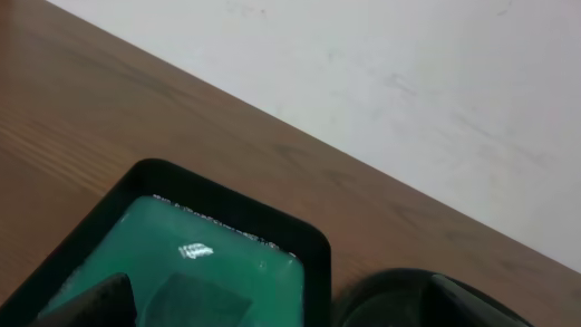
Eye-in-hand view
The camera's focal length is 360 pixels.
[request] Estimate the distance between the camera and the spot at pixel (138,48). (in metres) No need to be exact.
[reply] ~0.60 metres
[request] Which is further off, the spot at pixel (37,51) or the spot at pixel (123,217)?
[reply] The spot at pixel (37,51)
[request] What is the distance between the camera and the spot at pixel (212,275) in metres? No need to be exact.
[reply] ~0.29 metres
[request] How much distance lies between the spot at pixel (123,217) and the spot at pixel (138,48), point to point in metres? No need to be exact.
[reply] ~0.40 metres
